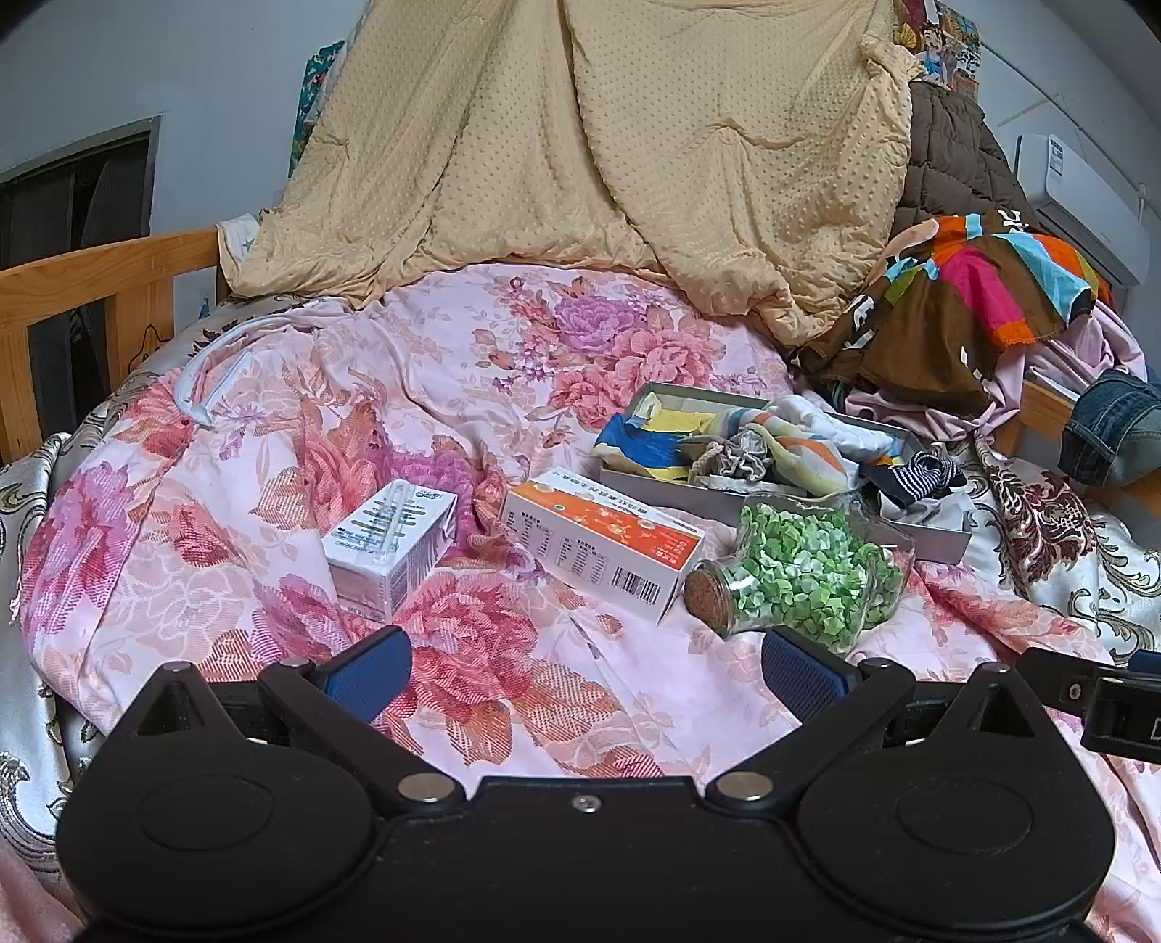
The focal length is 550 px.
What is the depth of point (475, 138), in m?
0.778
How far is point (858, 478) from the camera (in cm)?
44.1
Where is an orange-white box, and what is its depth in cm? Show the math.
Position in the image: (603, 541)
Edge pixels: (506, 500), (685, 579)
Size in the image = √((685 - 506)² + (579 - 500)²) = 196 px
Physical size ≈ 12.5 cm
Distance from the camera = focal length × physical size / size in the image = 550 × 12.5 / 196 = 35.1 cm
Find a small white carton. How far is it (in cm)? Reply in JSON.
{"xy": [392, 548], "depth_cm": 29.0}
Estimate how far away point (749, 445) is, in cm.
43.4
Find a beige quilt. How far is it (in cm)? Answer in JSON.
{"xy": [581, 146], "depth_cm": 85.2}
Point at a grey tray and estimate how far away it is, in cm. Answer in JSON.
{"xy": [937, 541], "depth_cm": 40.5}
